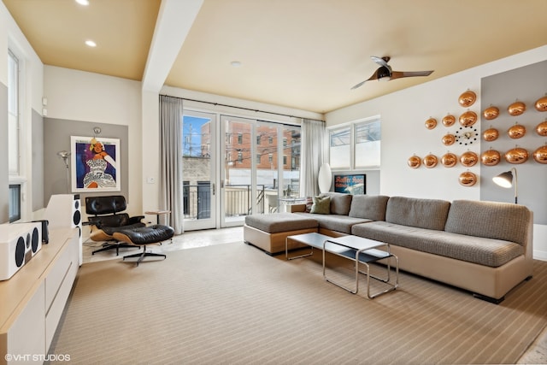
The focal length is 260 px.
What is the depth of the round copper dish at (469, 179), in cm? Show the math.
Endpoints: (458, 178), (477, 178)
True span ≈ 30.5 cm
Span in the image = 477 − 458 = 19 px
Depth = focal length × true span ÷ span in the image = 260 × 30.5 ÷ 19 = 417.4 cm
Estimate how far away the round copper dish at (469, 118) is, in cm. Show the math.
Endpoints: (458, 118), (477, 118)
True span ≈ 29.6 cm
Span in the image = 477 − 458 = 19 px
Depth = focal length × true span ÷ span in the image = 260 × 29.6 ÷ 19 = 405.1 cm
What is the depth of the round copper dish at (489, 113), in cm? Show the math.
Endpoints: (482, 113), (499, 113)
True span ≈ 25.5 cm
Span in the image = 499 − 482 = 17 px
Depth = focal length × true span ÷ span in the image = 260 × 25.5 ÷ 17 = 390.0 cm
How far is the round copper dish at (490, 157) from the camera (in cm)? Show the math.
Endpoints: (480, 158), (501, 158)
True span ≈ 30.7 cm
Span in the image = 501 − 480 = 21 px
Depth = focal length × true span ÷ span in the image = 260 × 30.7 ÷ 21 = 380.1 cm
